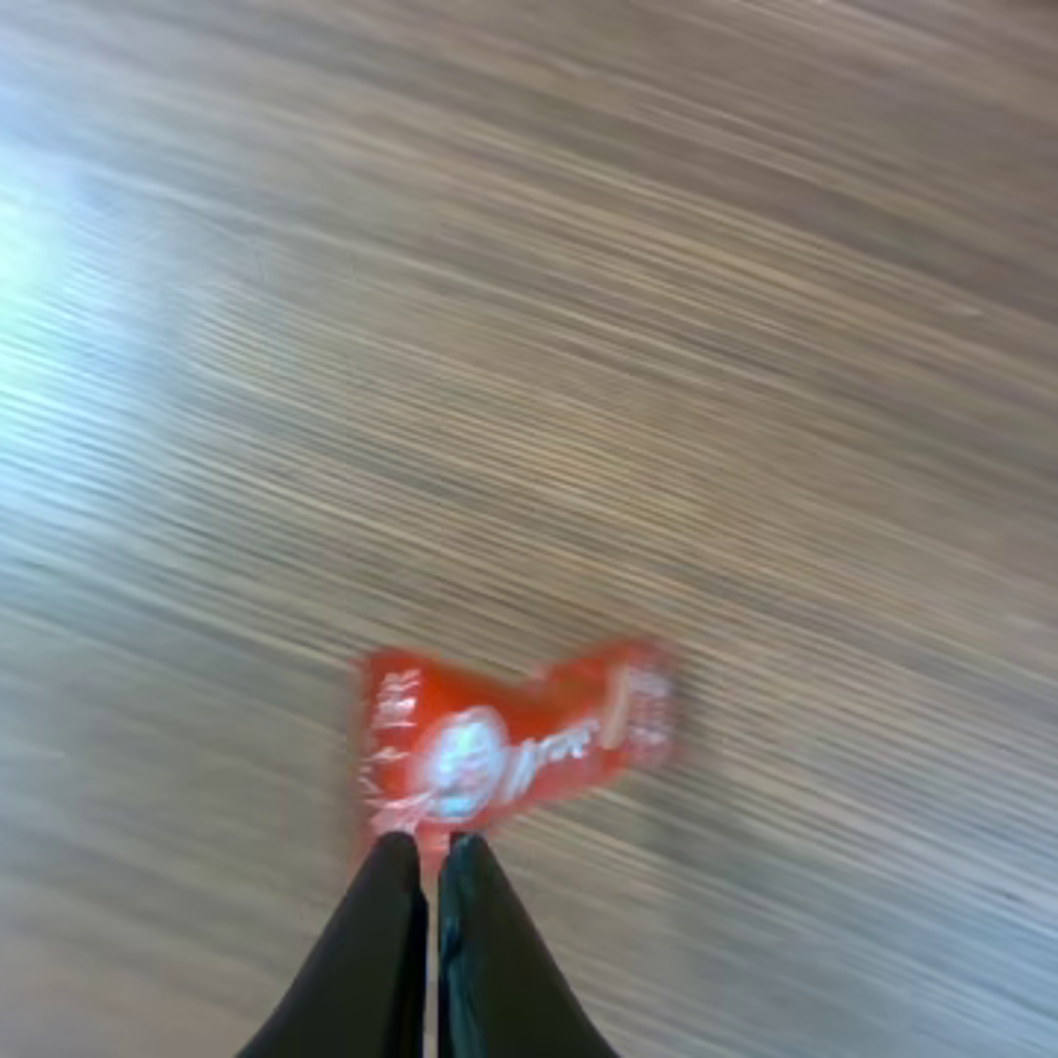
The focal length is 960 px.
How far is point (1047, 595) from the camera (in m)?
0.247
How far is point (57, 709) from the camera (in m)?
0.249
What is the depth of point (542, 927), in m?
0.243
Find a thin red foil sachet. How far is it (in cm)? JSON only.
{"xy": [483, 747], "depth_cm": 24.6}
